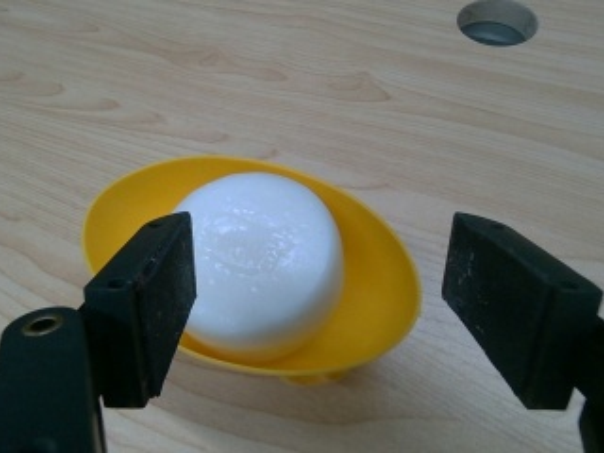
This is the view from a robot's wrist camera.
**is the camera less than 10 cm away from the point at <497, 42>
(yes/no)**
No.

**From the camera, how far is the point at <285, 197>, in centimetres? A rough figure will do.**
14 cm or so.

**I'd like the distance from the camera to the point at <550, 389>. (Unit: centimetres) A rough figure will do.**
7 cm from the camera.

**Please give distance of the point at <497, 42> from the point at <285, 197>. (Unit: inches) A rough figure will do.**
They're about 9 in apart.

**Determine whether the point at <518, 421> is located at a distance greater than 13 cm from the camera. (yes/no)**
Yes.

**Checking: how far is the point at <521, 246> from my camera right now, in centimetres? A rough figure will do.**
8 cm from the camera.

